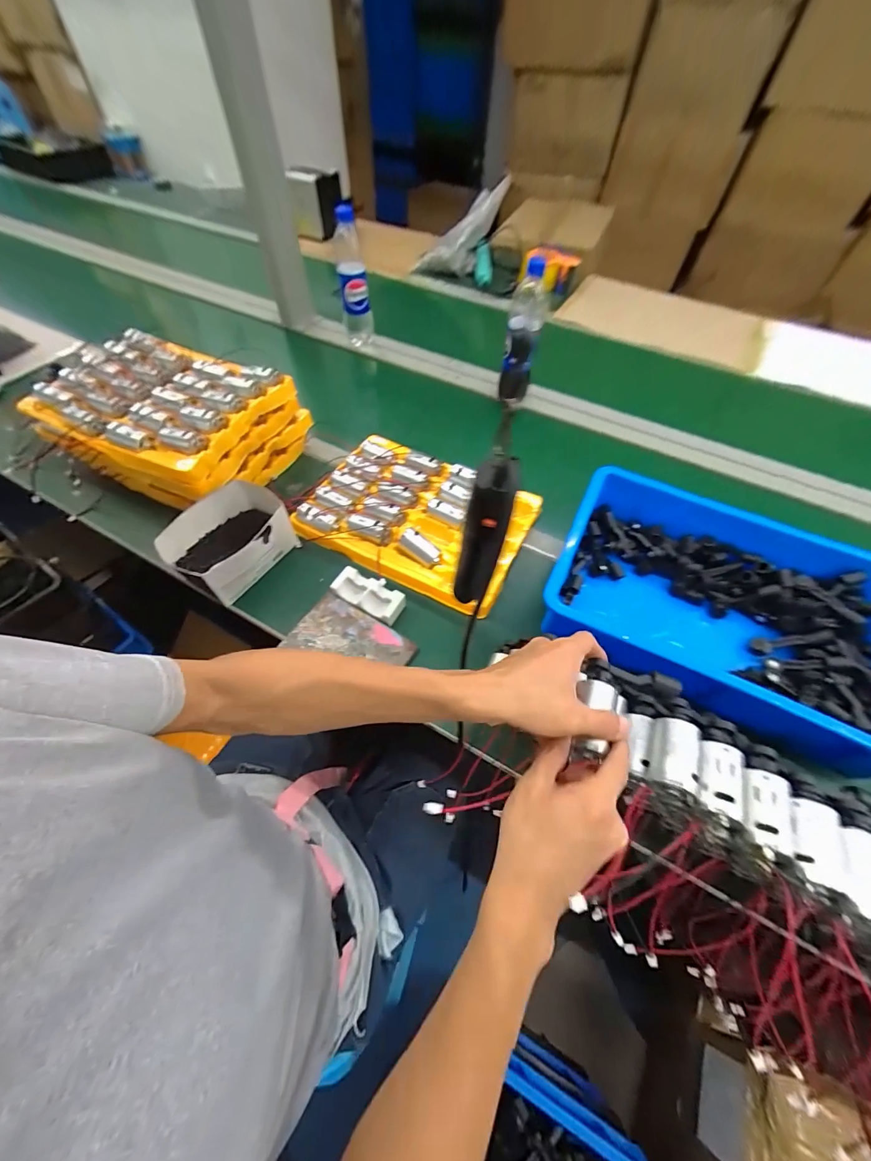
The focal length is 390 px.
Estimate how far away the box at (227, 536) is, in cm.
53.4
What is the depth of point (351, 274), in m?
0.795
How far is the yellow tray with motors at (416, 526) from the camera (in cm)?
60.6
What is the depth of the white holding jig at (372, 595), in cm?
52.4
